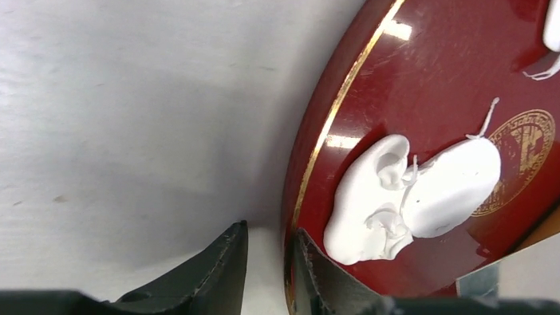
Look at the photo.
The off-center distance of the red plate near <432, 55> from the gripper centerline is 2.5 inches right.
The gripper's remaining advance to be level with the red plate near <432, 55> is 1.8 inches.
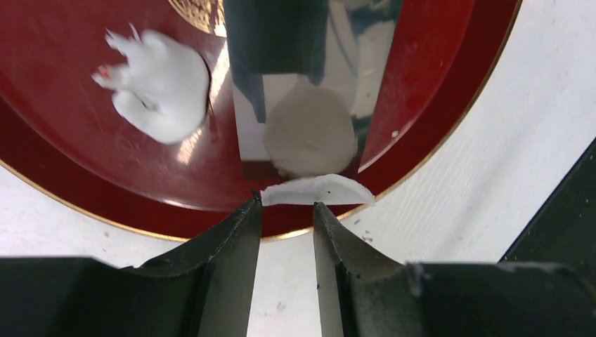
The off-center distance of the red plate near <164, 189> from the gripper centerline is 3.0 inches left.
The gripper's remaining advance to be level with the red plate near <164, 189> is 1.1 inches.
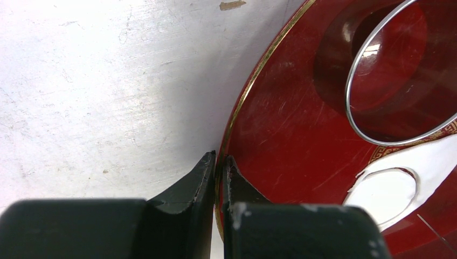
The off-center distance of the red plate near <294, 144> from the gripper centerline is 1.9 inches right.
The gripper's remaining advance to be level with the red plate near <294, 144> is 0.3 inches.
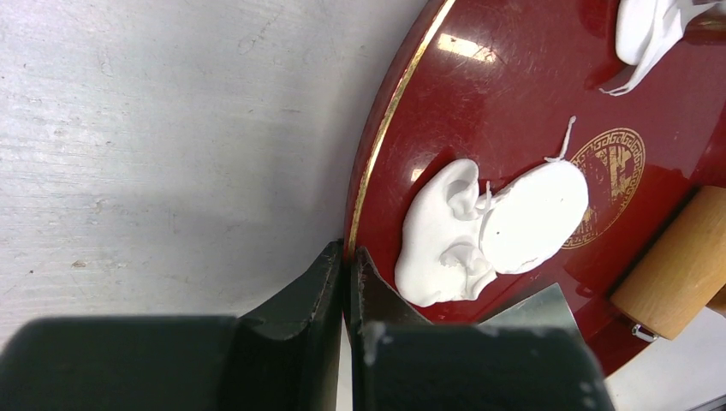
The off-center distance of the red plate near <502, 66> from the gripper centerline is 2.2 inches right.
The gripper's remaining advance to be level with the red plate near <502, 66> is 1.8 inches.
